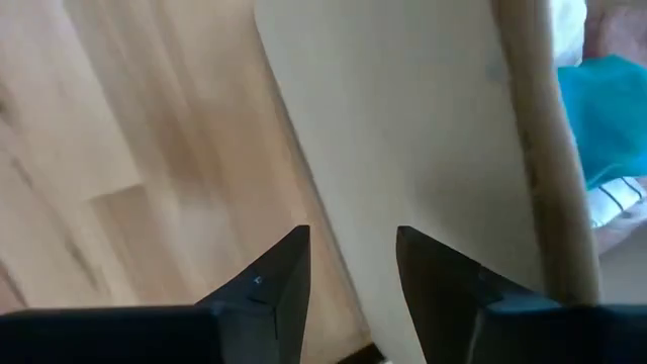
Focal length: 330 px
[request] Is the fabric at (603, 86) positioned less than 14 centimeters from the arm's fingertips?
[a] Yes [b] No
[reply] [b]
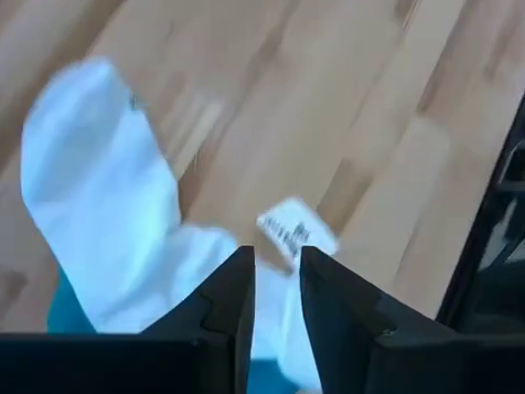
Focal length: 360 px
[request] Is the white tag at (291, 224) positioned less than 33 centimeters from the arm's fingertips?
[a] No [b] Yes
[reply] [b]
